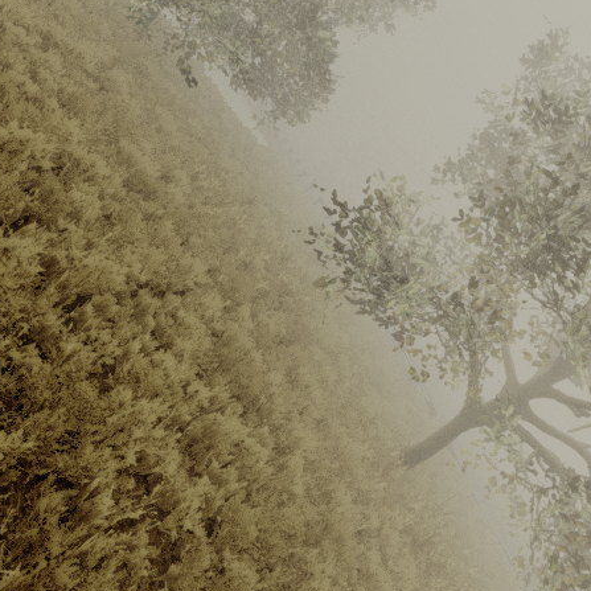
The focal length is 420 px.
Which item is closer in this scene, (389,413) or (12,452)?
(12,452)

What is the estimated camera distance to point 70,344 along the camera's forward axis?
3818 mm

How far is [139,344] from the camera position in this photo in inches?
192

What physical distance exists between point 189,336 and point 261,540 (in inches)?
95.2

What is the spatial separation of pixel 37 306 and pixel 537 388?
424 inches

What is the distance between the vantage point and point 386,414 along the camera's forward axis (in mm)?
13461

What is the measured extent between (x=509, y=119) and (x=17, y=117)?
7.43 m

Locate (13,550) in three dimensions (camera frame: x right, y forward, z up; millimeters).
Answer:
(-1792, 2802, -1592)

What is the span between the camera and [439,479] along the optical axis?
14175 millimetres

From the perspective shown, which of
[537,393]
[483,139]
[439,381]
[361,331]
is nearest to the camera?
[537,393]

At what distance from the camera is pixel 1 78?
453 centimetres

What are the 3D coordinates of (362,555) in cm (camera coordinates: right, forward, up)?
(101, 710, -395)

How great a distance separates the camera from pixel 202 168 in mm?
9763

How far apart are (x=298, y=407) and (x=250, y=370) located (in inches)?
62.7

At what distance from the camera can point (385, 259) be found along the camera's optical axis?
7.17 meters

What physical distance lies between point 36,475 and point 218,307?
141 inches

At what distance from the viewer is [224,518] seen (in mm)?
4647

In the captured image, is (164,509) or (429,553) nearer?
(164,509)

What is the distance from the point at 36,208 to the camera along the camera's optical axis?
4.36 metres

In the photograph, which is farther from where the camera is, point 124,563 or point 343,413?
point 343,413

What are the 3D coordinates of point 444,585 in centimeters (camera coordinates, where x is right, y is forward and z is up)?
(266, 846, -515)

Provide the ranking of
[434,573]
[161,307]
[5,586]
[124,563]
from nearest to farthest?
[5,586]
[124,563]
[161,307]
[434,573]

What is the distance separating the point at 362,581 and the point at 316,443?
2.05 metres
